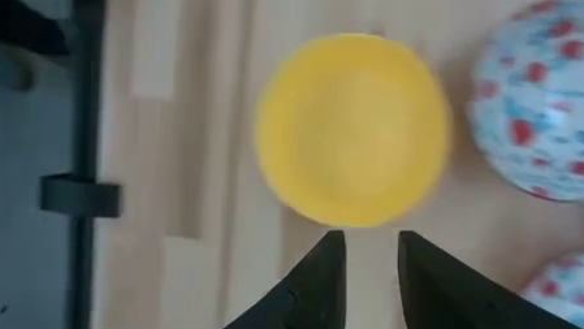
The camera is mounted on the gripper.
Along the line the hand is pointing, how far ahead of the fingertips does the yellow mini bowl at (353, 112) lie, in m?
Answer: 0.202 meters forward.
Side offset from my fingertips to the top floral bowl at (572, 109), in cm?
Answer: Approximately 12.0 centimeters to the right.
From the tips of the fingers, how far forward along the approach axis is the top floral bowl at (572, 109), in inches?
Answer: 5.1 inches along the approach axis.
